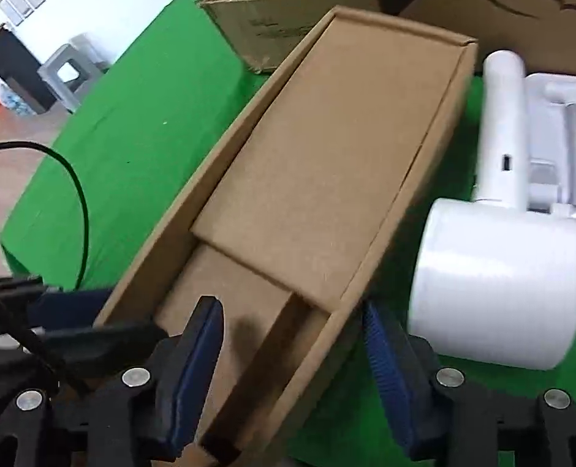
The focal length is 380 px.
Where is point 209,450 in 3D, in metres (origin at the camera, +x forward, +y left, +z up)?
(0.115, 0.028, -0.077)

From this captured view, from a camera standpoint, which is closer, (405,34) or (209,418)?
(209,418)

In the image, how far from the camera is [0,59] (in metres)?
2.51

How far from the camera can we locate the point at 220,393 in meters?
0.13

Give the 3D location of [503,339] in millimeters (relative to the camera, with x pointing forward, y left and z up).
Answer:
(102, -67, -34)

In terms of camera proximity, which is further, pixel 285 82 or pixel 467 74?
pixel 285 82

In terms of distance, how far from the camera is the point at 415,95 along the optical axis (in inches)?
5.46

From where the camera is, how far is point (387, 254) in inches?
4.88

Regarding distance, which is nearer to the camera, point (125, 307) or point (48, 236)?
point (125, 307)

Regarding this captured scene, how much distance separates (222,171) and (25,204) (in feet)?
1.28

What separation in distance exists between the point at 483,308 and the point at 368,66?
0.362 feet

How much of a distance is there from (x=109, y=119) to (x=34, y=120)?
378.8cm

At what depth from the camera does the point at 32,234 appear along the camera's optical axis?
344 mm

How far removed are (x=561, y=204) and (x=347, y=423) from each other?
13.1 cm

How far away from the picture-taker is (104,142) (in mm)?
359

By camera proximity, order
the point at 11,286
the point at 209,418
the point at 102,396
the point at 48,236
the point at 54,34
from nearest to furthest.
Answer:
the point at 102,396 < the point at 209,418 < the point at 11,286 < the point at 48,236 < the point at 54,34

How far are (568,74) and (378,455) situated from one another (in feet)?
0.75

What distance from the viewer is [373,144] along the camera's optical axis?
137 mm

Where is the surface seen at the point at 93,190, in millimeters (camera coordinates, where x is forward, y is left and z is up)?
(320, 183, 38)

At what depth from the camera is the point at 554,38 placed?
148mm

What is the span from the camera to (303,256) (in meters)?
0.13

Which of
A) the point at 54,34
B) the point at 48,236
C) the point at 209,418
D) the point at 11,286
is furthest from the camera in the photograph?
the point at 54,34

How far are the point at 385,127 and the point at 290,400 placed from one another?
0.339ft
